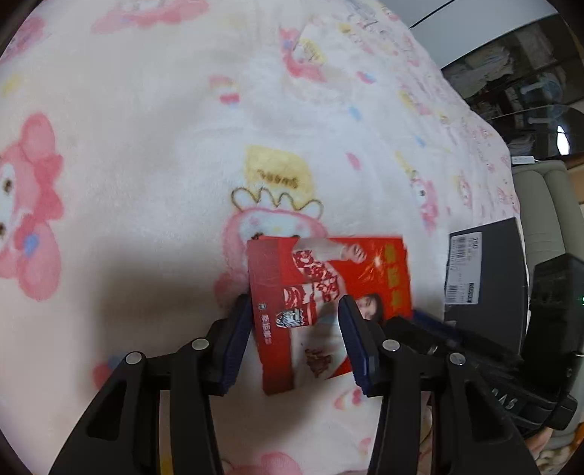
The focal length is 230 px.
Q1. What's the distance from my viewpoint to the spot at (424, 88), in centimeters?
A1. ~40.0cm

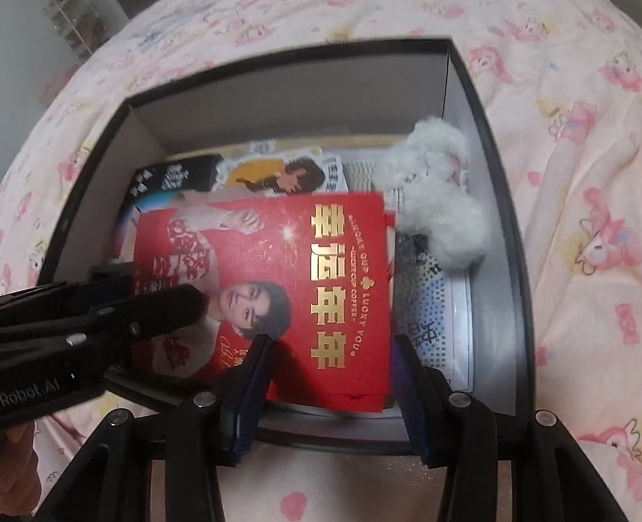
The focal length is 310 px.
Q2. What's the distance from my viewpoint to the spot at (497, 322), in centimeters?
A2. ~12.1cm

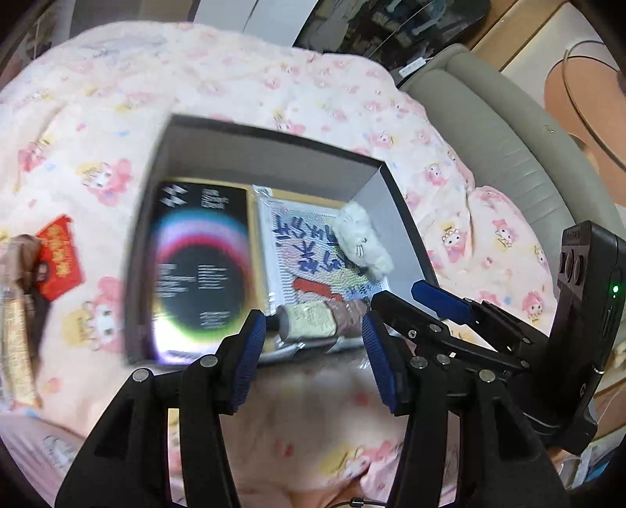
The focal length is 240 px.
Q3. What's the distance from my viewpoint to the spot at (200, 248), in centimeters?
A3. ~20.7cm

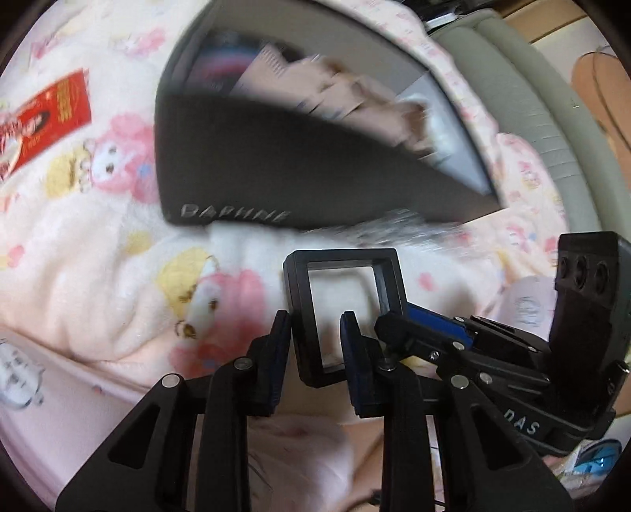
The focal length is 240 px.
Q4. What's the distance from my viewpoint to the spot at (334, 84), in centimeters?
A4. ~15.1cm

